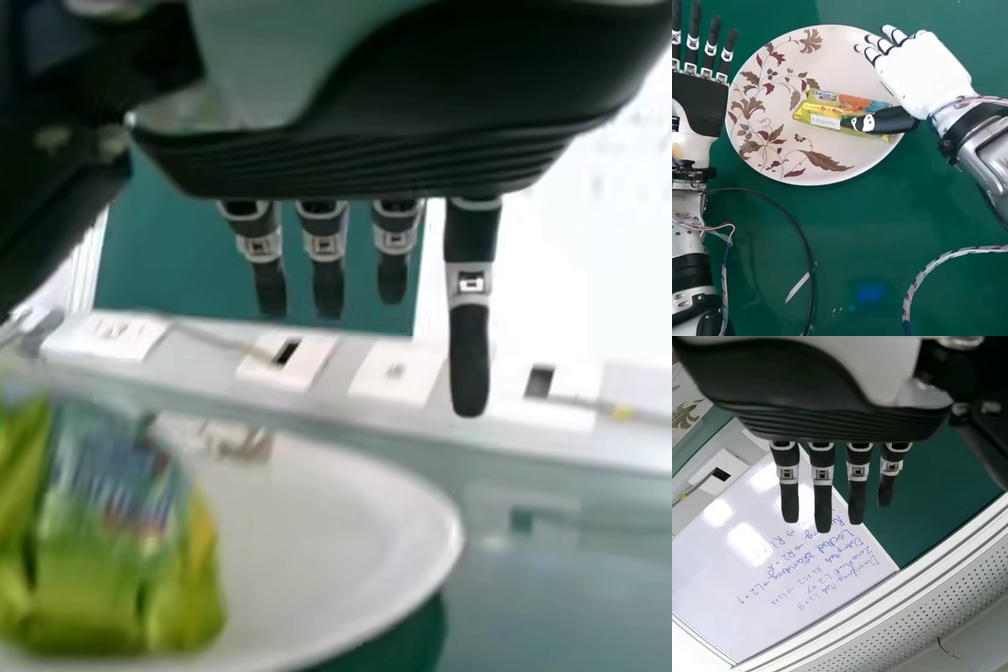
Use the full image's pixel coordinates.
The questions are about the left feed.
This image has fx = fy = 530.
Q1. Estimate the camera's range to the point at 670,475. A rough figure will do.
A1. About 0.37 metres.

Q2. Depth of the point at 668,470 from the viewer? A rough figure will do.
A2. About 0.37 metres.

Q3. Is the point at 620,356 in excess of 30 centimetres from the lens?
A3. Yes.

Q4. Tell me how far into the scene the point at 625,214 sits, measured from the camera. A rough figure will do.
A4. About 0.50 metres.

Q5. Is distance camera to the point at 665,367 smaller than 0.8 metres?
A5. Yes.

